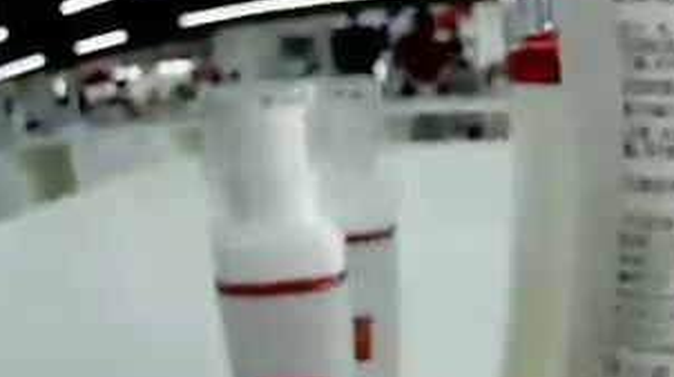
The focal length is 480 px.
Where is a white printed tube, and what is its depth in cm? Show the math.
Pixel: (280, 255)
Opposite edges: (216, 290), (345, 277)
Apparent size = sqrt((345 - 216)^2 + (290 - 277)^2) = 130 px
Physical size ≈ 2.7 cm
Depth = focal length * physical size / apparent size = 480 * 2.7 / 130 = 10.0 cm
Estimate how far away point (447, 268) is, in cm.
30.7
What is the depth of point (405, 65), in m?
4.001
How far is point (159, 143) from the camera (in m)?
2.619
